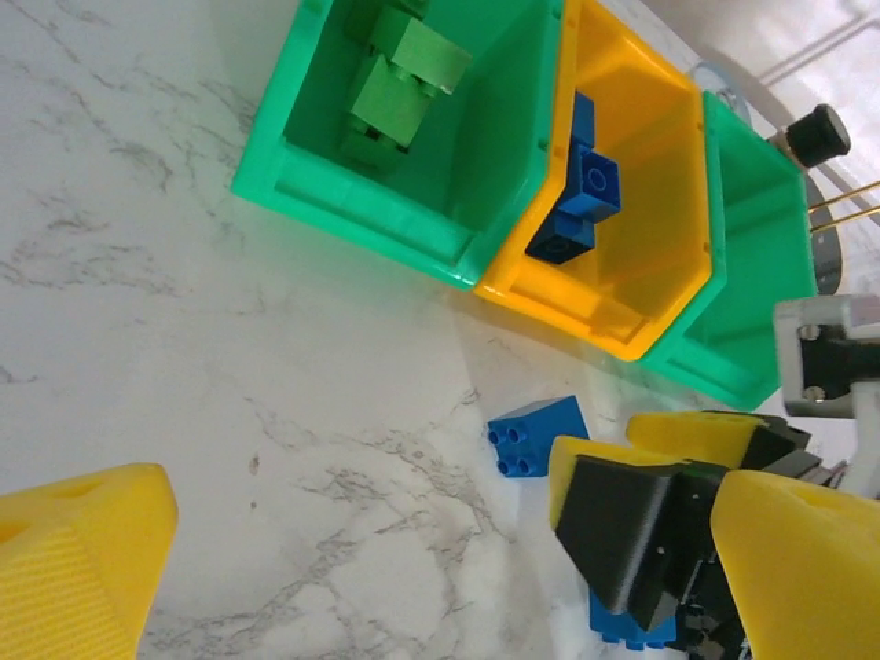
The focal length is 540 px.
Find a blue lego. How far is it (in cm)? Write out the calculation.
Pixel: (524, 433)
Edge pixels: (497, 453), (585, 424)
Size in pixels = √((585 - 497)² + (453 - 424)²) = 93 px
Physical size ≈ 4.9 cm
Distance from the camera = focal length × physical size / size in pixels = 540 × 4.9 / 93 = 28.5 cm
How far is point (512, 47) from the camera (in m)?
0.302
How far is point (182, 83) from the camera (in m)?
0.247
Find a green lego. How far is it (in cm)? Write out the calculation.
Pixel: (402, 37)
Edge pixels: (403, 70), (431, 29)
Size in pixels = √((431 - 403)² + (70 - 29)²) = 50 px
Physical size ≈ 2.0 cm
Distance from the camera = focal length × physical size / size in pixels = 540 × 2.0 / 50 = 21.6 cm
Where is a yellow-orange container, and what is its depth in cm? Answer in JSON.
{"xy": [667, 261], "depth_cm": 31.5}
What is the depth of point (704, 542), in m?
0.177
